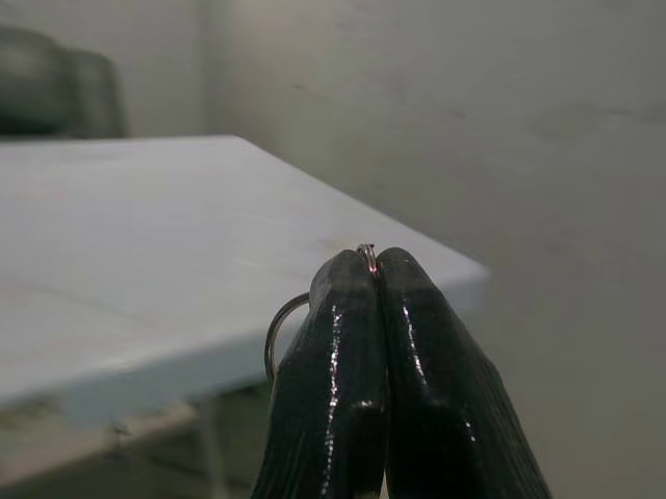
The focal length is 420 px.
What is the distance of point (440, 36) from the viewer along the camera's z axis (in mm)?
737

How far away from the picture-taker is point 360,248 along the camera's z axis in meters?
0.107

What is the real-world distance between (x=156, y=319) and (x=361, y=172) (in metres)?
0.707

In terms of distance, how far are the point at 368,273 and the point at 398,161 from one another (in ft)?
2.567

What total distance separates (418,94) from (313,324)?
30.81 inches

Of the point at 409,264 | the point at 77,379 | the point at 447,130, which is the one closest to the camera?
the point at 409,264

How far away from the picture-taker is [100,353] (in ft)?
0.857

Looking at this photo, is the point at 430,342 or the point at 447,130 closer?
the point at 430,342

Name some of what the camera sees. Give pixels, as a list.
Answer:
- thin metal key ring [279,331]

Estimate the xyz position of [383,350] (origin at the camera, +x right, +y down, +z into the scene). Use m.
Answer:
(0.008, 0.016, 0.066)

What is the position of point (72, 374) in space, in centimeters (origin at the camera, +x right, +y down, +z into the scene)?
(-15.3, 7.5, 24.7)

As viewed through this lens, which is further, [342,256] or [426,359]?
[342,256]

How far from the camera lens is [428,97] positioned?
0.764 metres

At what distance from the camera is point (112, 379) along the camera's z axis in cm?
25.8

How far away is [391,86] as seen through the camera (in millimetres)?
822

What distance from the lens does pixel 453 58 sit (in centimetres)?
73.3

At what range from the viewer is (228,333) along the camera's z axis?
11.22 inches

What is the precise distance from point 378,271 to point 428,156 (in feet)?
2.402
